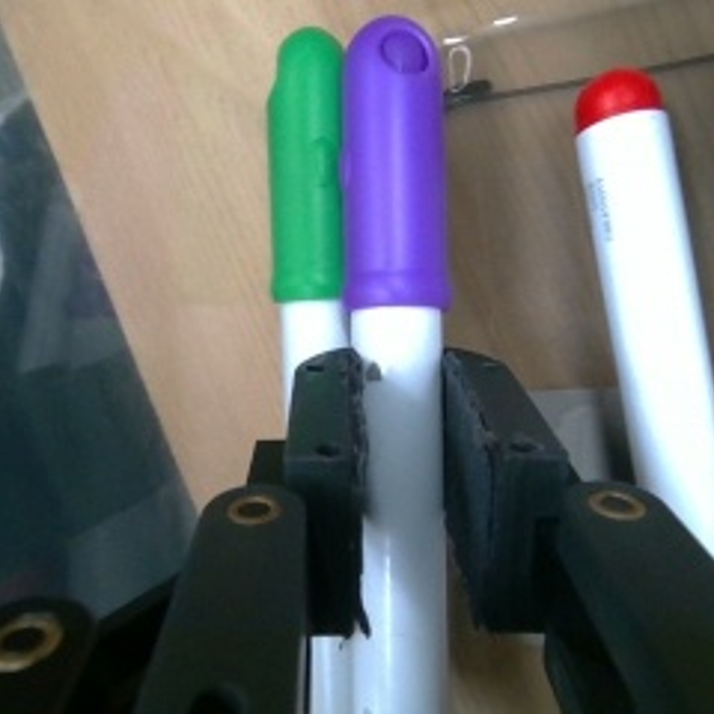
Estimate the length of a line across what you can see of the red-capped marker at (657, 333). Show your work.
Physical size ≈ 1.4 cm
Edges: (614, 342), (704, 325)
Size in pixels = √((704 − 614)² + (342 − 325)²) = 92 px
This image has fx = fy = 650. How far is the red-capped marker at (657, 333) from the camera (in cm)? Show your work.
Depth = focal length × physical size / size in pixels = 650 × 1.4 / 92 = 9.9 cm
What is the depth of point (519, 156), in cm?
13.1
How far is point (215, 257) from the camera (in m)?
0.16
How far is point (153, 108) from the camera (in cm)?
16.2
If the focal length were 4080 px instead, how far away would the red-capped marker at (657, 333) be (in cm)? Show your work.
Depth = focal length × physical size / size in pixels = 4080 × 1.4 / 92 = 62.1 cm
